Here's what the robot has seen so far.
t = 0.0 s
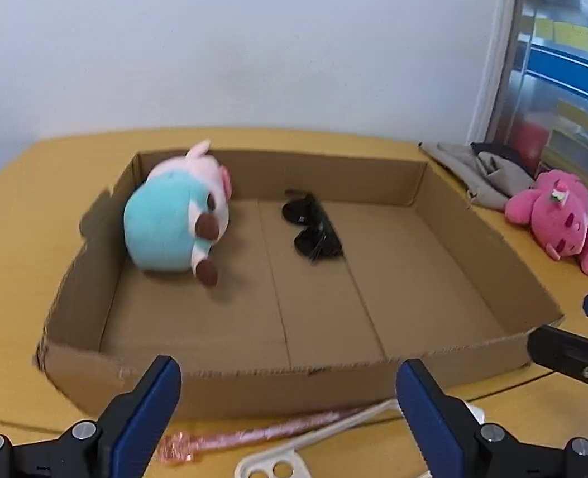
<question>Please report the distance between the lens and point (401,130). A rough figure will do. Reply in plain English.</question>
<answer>Point (401,130) lies at roughly 89 cm from the camera.</answer>
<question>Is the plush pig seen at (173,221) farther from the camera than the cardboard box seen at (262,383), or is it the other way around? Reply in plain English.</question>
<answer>Seen from the camera, of the plush pig seen at (173,221) and the cardboard box seen at (262,383) the further one is the plush pig.</answer>
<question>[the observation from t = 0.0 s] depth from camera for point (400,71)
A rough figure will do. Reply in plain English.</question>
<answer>The camera is separated from point (400,71) by 79 cm.</answer>
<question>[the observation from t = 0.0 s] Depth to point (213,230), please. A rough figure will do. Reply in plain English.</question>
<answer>In camera coordinates, point (213,230) has a depth of 29 cm.</answer>
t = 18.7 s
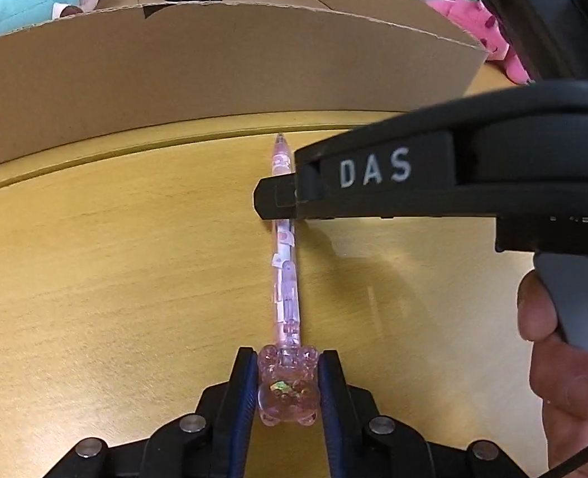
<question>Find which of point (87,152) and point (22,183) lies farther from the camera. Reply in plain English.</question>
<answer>In this photo, of point (87,152) and point (22,183), the more distant one is point (87,152).</answer>
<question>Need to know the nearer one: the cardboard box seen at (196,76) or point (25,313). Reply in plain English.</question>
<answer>Looking at the cardboard box seen at (196,76) and point (25,313), the camera sits closer to point (25,313).</answer>
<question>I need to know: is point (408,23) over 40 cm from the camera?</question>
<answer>No</answer>
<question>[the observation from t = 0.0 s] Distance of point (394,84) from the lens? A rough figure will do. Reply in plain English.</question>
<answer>Point (394,84) has a depth from the camera of 81 cm.</answer>
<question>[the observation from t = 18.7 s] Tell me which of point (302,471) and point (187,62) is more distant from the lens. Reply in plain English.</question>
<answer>Out of point (302,471) and point (187,62), the one further from the camera is point (187,62).</answer>
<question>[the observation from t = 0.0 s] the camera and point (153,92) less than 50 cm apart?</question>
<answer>No</answer>
